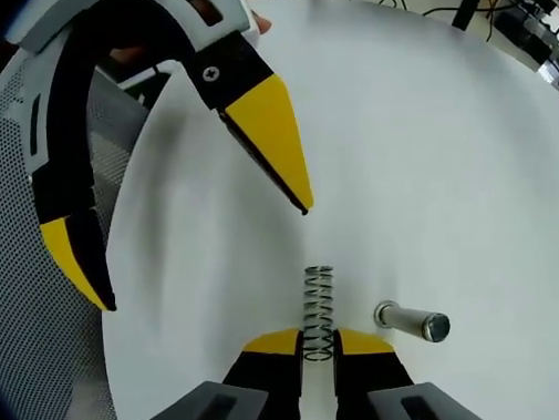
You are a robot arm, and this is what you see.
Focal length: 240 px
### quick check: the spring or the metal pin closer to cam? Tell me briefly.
The metal pin is nearer the lens.

